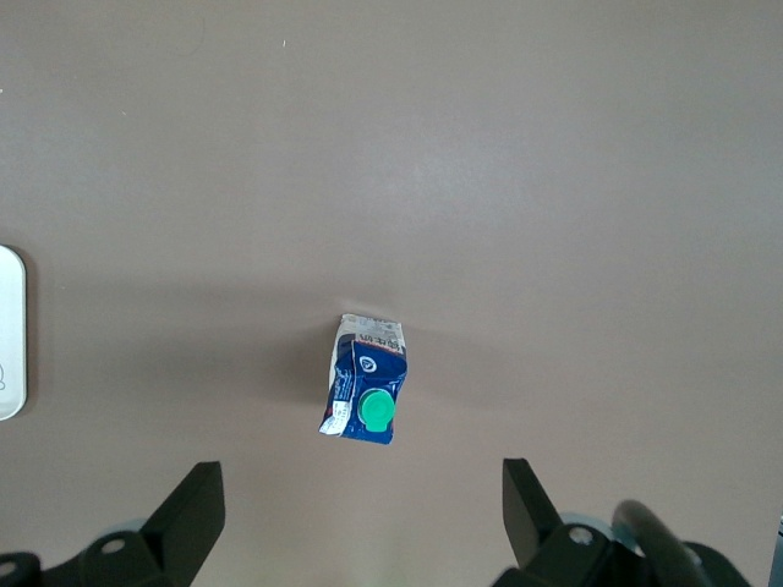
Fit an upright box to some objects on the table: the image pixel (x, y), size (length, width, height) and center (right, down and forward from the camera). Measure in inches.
- blue milk carton: [368, 360]; [3.1, 2.7, 8.0]; [-1.2, 3.0, 20.0] in

